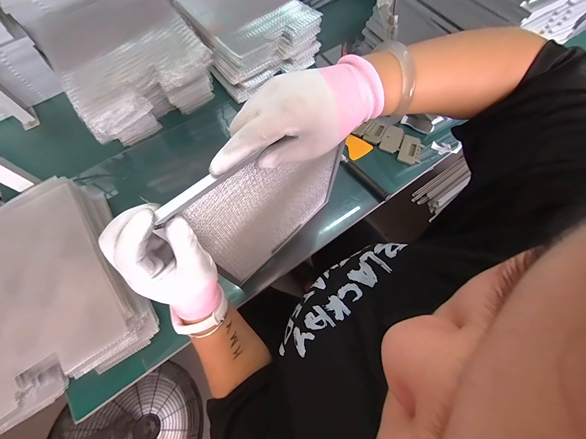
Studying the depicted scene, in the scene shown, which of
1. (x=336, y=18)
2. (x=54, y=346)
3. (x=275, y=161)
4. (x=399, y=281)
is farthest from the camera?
(x=336, y=18)

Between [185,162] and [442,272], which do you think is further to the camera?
[185,162]

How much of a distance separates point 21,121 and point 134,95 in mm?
421

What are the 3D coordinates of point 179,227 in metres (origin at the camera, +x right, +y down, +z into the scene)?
(-0.102, 0.007, 0.228)

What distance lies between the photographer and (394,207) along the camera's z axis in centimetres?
116.5

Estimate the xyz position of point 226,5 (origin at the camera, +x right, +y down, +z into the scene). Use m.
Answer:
(-0.202, -0.647, 0.765)

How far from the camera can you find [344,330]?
0.291 metres

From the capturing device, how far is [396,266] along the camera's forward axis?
304mm

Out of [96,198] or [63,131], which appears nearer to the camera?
[96,198]

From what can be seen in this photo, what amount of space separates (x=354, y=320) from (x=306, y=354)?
67 mm

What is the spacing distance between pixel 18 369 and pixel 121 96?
0.508 m

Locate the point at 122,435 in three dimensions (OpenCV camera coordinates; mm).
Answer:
(-516, 656, 766)

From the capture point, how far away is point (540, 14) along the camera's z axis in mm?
418

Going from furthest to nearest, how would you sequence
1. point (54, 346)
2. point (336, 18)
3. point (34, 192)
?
point (336, 18)
point (34, 192)
point (54, 346)

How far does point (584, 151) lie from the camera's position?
210 mm

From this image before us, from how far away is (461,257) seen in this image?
25.1cm

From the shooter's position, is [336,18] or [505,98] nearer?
[505,98]

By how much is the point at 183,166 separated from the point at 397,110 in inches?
25.82

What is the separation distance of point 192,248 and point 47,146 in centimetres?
87.9

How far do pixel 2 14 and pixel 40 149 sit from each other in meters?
0.329

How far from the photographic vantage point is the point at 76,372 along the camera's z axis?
40.9cm

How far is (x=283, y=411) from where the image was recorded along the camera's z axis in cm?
24.9

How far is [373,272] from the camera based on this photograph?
32.5 cm
